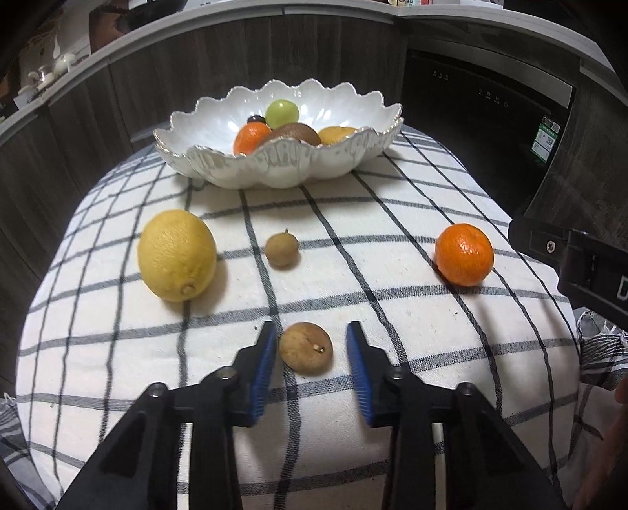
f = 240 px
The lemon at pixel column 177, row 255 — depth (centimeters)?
11.7 centimeters
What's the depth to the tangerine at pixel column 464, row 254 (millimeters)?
134 millimeters
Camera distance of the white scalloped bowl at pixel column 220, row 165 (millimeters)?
159 millimeters
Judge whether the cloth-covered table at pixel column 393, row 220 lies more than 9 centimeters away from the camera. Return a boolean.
True
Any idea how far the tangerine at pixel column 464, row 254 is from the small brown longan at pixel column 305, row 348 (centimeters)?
11.5 centimeters
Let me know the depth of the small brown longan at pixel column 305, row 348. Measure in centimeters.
10.8 centimeters
